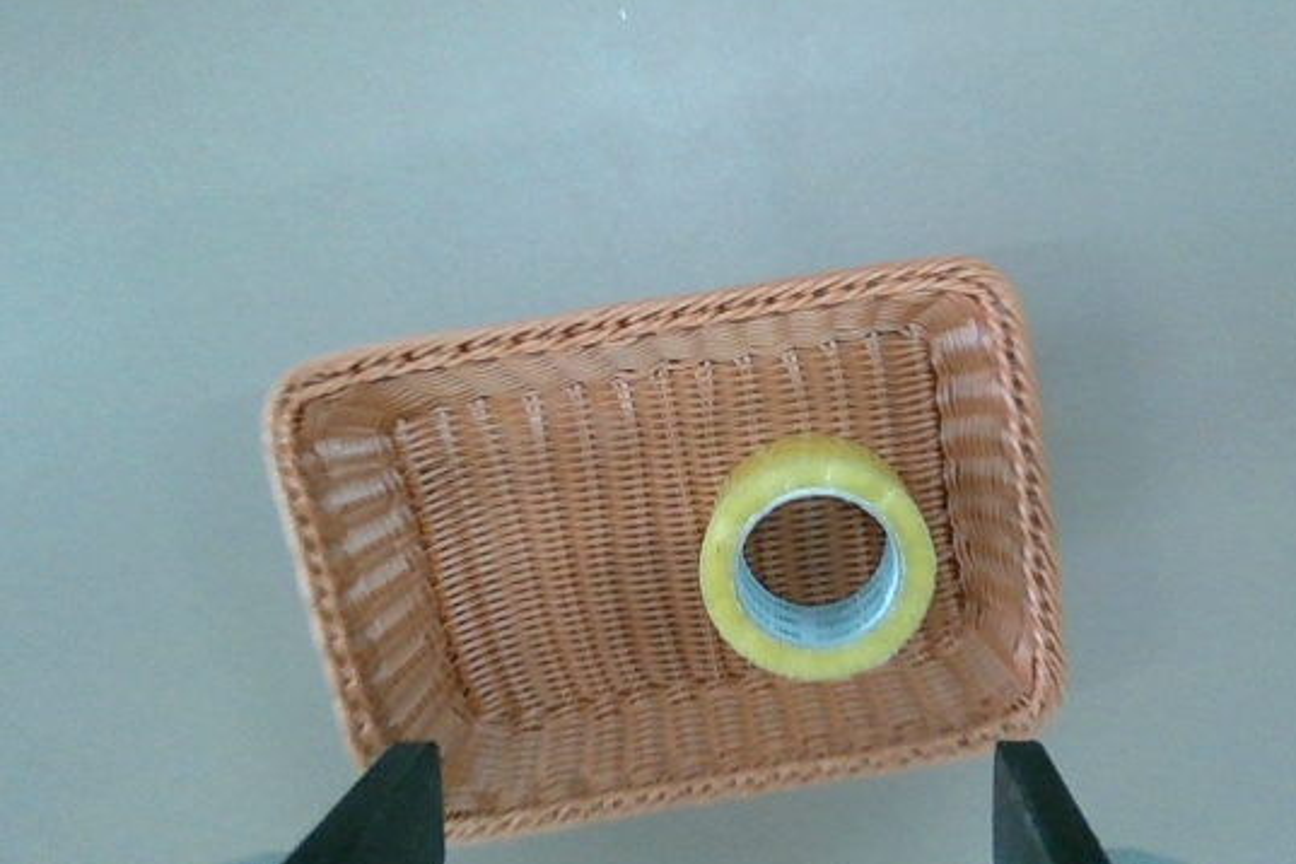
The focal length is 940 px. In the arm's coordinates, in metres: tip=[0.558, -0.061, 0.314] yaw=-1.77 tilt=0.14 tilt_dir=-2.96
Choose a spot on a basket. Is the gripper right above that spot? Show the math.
Basket: at (365, 546)
Spot straight below the gripper: (726, 398)
Error right in the picture ≈ -0.174 m
Error up in the picture ≈ -0.059 m
Picture right, in the arm's axes = (cos(yaw), sin(yaw)) = (cos(-1.77), sin(-1.77)) = (-0.198, -0.980)
Picture up, in the arm's axes = (-sin(yaw), cos(yaw)) = (0.980, -0.198)
Move = error right × picture right + error up × picture up = -0.174 × (-0.198, -0.980) + (-0.059) × (0.980, -0.198) = (-0.023, 0.182) m
New position = tip + move = (0.558, -0.061) + (-0.023, 0.182) = (0.535, 0.121) m
Length of the move = √((-0.023)² + 0.182²) = 0.183 m
Lined up (within 0.02 m)? 0.183 ≥ 0.02, so no
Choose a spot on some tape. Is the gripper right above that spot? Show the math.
Tape: at (819, 561)
Spot straight below the gripper: (726, 398)
Error right in the picture ≈ 0.045 m
Error up in the picture ≈ -0.088 m
Picture right, in the arm's axes = (cos(yaw), sin(yaw)) = (cos(-1.77), sin(-1.77)) = (-0.198, -0.980)
Picture up, in the arm's axes = (-sin(yaw), cos(yaw)) = (0.980, -0.198)
Move = error right × picture right + error up × picture up = 0.045 × (-0.198, -0.980) + (-0.088) × (0.980, -0.198) = (-0.095, -0.027) m
New position = tip + move = (0.558, -0.061) + (-0.095, -0.027) = (0.463, -0.088) m
Length of the move = √((-0.095)² + (-0.027)²) = 0.099 m
Lined up (within 0.02 m)? 0.099 ≥ 0.02, so no
